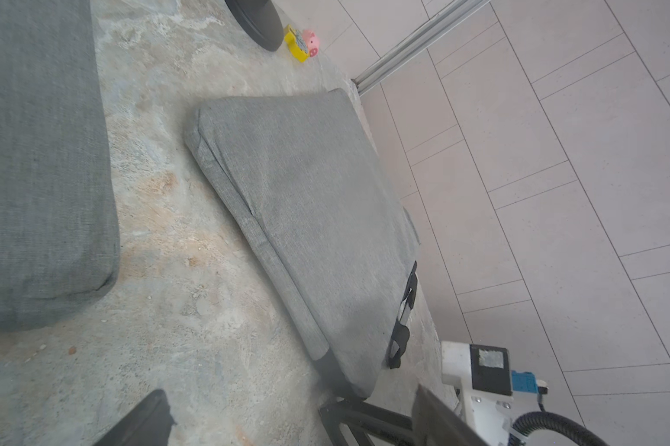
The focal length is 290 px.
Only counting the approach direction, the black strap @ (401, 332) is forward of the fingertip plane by 0.219 meters.
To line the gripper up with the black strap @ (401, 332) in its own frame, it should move 0.139 meters right and 0.197 meters down.
